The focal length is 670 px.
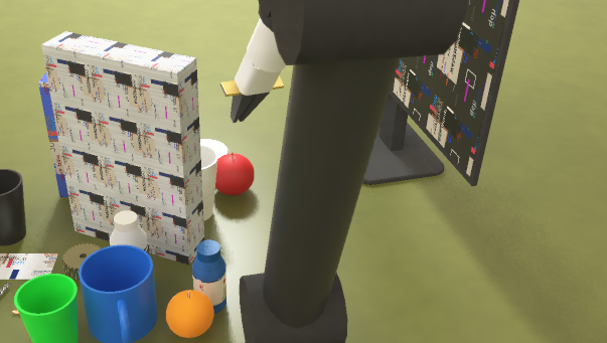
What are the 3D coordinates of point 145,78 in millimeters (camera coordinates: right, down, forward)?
(-194, -113, 815)

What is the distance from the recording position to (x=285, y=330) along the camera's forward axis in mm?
692

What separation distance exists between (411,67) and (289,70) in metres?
0.491

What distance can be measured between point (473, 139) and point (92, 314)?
1.815ft

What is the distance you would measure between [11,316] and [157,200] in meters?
0.237

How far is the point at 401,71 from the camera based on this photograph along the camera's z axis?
1.121m

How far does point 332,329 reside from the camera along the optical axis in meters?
0.708

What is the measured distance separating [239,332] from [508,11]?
526 mm

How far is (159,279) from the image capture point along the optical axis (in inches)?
36.89

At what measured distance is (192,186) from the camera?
0.911m

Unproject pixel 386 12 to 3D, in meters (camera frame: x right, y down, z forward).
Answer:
(0.047, -0.091, 0.382)

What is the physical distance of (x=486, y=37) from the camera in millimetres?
862

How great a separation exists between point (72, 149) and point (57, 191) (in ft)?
0.670

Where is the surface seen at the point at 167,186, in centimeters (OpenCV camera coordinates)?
(-18.3, 2.0, 89.6)

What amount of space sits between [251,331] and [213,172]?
1.161ft

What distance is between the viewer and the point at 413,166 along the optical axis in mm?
1193

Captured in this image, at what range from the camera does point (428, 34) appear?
1.317 feet

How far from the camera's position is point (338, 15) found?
0.375m
